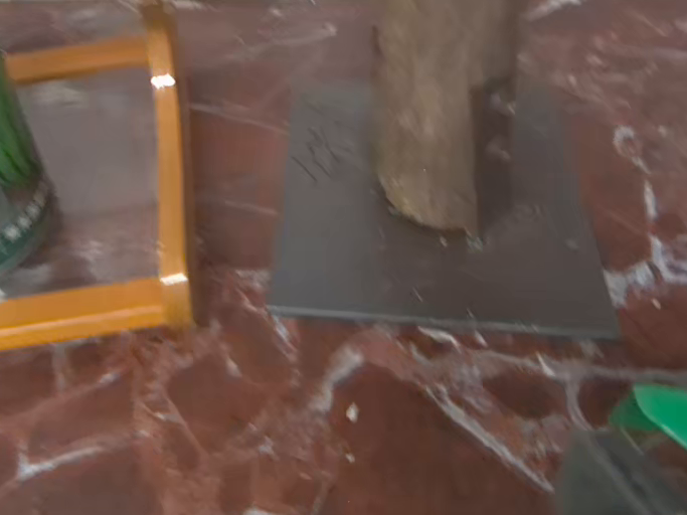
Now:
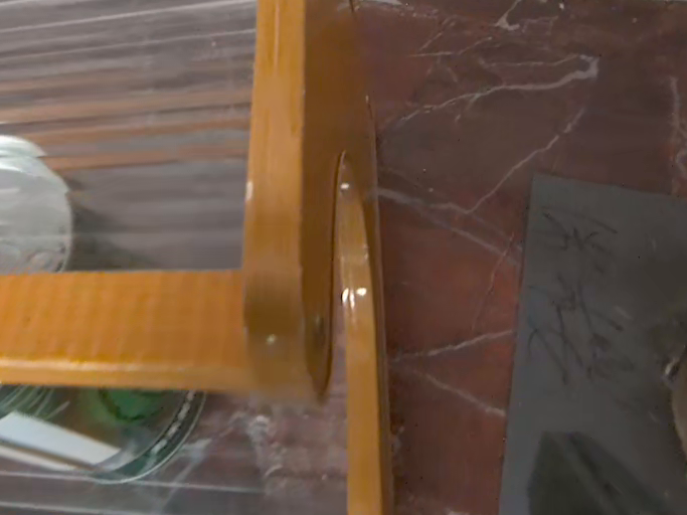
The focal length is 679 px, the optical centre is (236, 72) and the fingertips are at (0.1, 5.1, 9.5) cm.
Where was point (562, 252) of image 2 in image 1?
[313, 118]
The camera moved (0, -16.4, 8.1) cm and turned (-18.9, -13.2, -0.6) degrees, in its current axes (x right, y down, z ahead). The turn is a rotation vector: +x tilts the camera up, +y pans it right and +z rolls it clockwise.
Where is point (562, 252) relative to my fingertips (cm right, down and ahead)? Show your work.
In image 1: (313, 118)
Lens distortion: small
Corrected for the turn = (313, 118) rotated by (18.9, 13.2, 0.6) degrees = (486, -113)
Disparity in y = -113 − 252 = -365 px
Pixels from centre = -113 − 72 = -185 px
Depth = (focal length × move down − pixels from centre × move ahead) / disparity = (679 × (-16.4) − (-185) × 8.1) / (-365) = (-11135.6 − (-1498.5)) / (-365) = -9637.1 / (-365) = 26.4 cm
Right of the camera ≈ 12.7 cm
Down from the camera ≈ 6.5 cm
From the fingertips = (right, down, depth) − fingertips = (12.7, 6.5, 26.4) − (0.1, 5.1, 9.5) = (12.6, 1.4, 16.9) cm
Is that point where the fingertips would close? no
